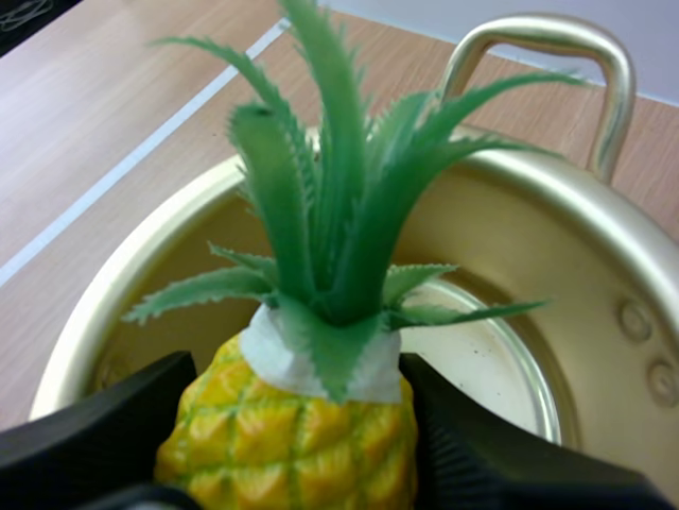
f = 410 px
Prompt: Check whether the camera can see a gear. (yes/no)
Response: no

Prompt: Point to the pineapple.
Response: x=302, y=452

